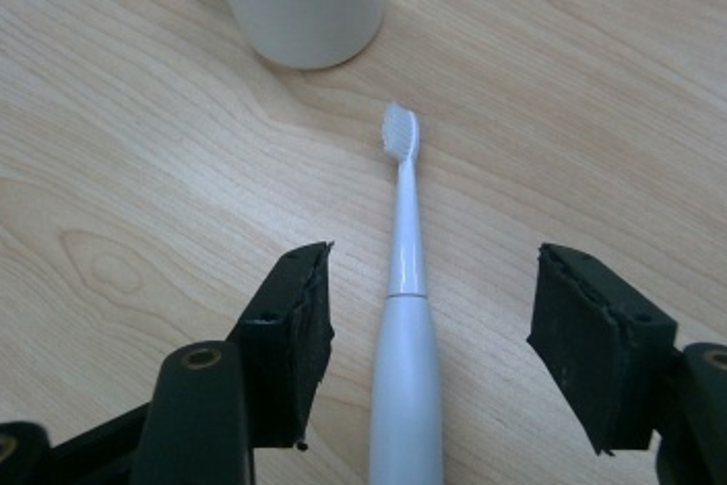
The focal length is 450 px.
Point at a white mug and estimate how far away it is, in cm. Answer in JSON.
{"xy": [308, 25], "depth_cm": 18.7}
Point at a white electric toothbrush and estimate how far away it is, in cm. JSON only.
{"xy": [405, 341], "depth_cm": 15.4}
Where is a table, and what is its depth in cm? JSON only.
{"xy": [112, 186], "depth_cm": 19.7}
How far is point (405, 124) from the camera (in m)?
0.183
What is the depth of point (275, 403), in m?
0.074
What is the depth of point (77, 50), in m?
0.220
